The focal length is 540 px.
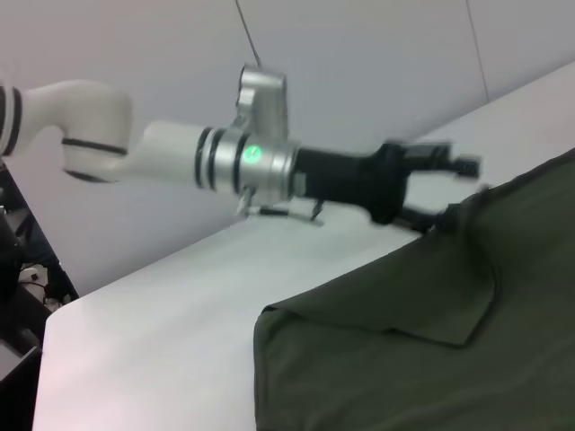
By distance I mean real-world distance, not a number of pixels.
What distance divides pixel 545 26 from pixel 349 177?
0.786 m

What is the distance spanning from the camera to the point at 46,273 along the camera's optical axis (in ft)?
8.962

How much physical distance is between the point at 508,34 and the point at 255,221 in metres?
0.613

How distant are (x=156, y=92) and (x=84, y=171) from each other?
34.2cm

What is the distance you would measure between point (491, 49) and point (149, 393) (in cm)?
88.4

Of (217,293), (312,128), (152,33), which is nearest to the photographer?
(217,293)

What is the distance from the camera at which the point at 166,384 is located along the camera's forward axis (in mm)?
550

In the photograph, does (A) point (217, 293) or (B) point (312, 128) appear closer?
(A) point (217, 293)

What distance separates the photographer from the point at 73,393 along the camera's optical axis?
59.5 centimetres

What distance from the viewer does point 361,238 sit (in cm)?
70.5

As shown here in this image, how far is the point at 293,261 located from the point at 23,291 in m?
1.532

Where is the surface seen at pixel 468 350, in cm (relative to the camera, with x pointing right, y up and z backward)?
(13.9, -10.7, -43.5)

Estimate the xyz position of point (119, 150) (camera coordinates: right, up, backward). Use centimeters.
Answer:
(-17.4, 6.6, -55.0)

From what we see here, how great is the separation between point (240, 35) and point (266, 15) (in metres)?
0.054

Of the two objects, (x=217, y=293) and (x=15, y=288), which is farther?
(x=15, y=288)

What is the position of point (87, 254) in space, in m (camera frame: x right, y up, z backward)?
(-0.332, -0.062, -0.886)

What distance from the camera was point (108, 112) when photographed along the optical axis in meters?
0.543

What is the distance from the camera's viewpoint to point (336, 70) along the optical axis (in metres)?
0.956

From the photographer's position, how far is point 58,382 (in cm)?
62.9

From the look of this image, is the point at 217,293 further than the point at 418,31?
No

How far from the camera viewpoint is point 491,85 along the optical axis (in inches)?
42.61

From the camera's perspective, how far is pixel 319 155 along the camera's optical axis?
1.729 feet

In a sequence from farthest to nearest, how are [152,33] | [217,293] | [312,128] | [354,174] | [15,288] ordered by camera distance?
1. [15,288]
2. [312,128]
3. [152,33]
4. [217,293]
5. [354,174]
